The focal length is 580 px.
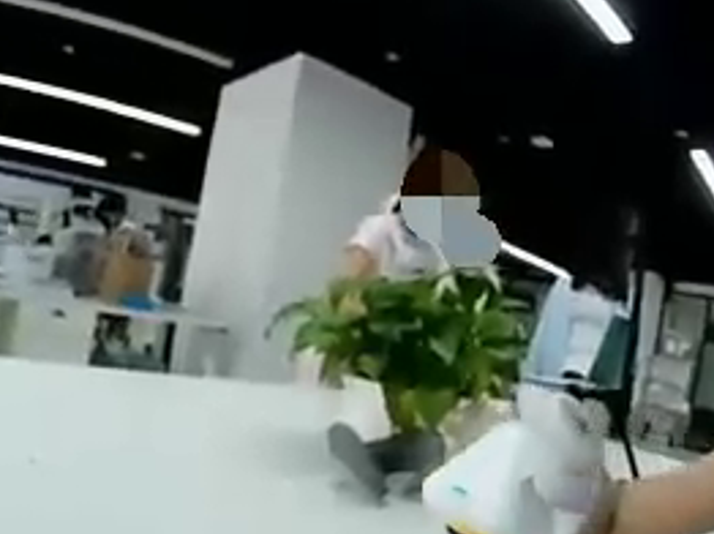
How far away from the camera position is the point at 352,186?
3504 millimetres

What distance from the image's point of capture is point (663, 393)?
5.487m

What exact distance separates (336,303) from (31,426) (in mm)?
465

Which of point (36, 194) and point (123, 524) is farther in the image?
point (36, 194)

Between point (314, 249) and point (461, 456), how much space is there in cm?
310.2

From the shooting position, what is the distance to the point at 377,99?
11.937ft

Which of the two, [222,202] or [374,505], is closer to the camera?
[374,505]

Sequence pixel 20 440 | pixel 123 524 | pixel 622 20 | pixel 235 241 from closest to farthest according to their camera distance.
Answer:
pixel 123 524
pixel 20 440
pixel 622 20
pixel 235 241

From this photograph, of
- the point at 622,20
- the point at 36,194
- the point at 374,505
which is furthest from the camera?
the point at 36,194

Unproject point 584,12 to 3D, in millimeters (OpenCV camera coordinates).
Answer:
(1247, -1278, 2612)

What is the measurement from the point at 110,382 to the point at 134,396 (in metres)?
0.100

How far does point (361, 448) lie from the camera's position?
2.227 ft

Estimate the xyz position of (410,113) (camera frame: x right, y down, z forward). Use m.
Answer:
(0.392, -1.023, 3.802)

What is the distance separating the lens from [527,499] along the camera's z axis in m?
0.224

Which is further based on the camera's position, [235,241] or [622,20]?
[235,241]

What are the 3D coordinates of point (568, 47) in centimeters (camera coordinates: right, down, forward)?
(126.5, -121.7, 297.2)

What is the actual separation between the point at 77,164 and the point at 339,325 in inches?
156.81

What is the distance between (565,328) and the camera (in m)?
2.152

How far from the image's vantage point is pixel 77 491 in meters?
0.481

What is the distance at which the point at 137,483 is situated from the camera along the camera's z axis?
546 millimetres

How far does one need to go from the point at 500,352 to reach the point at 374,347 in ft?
0.596

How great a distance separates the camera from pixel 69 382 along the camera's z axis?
0.900 m

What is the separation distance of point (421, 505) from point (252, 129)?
318.0 cm
